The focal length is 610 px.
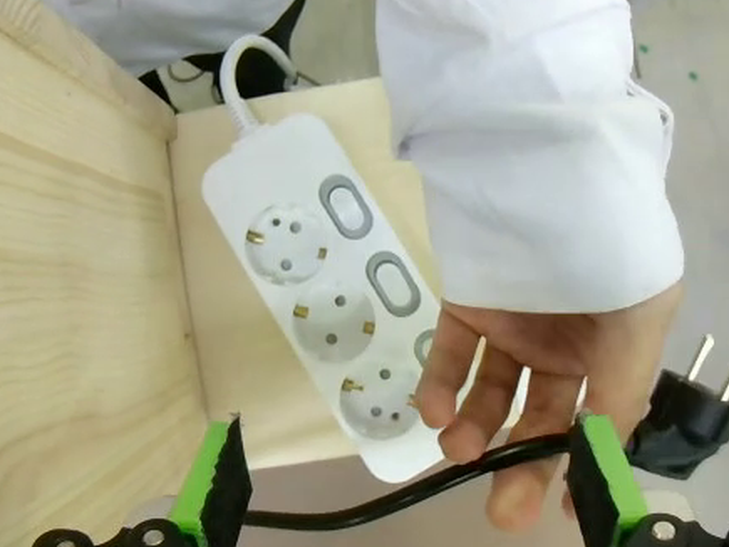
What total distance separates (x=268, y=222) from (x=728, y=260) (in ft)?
4.512

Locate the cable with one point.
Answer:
(411, 495)

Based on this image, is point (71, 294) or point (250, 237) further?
point (250, 237)

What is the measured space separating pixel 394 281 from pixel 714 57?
1.462 metres

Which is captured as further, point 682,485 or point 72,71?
point 682,485

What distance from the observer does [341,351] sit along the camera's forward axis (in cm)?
28.2

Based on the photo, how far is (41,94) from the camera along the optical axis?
18.1 centimetres

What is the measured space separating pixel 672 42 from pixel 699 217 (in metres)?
0.447

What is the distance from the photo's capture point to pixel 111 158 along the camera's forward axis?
0.241 meters

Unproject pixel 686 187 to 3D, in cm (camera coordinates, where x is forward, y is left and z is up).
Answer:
(130.7, -76.8, 20.6)

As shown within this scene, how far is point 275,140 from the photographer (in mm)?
287

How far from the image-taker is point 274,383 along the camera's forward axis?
0.322 m

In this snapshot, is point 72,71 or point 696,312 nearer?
point 72,71

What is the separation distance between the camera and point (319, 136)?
28.7 centimetres

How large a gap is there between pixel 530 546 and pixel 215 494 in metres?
0.321

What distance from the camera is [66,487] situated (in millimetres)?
161

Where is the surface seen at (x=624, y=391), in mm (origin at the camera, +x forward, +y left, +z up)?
(181, -83, -38)

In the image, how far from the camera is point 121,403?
8.50 inches
